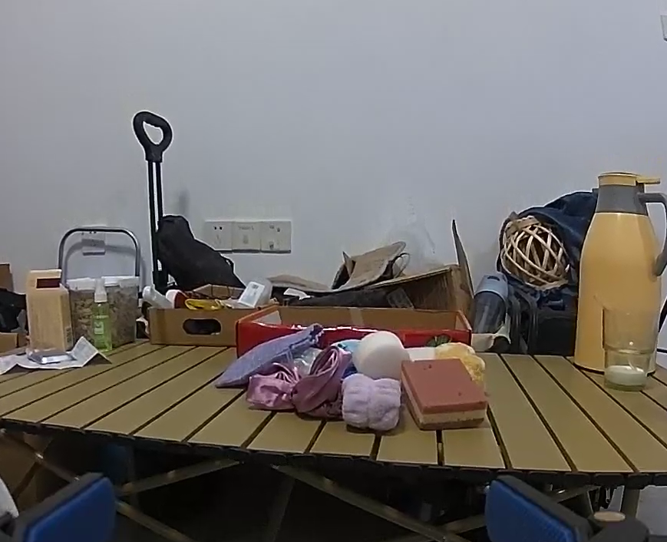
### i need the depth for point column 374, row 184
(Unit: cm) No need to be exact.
155 cm

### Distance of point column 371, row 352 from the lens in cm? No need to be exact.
62 cm

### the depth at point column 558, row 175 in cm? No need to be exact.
147 cm

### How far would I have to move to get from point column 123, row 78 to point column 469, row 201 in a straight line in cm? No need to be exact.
111 cm

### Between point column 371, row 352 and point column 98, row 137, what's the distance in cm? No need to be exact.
140 cm

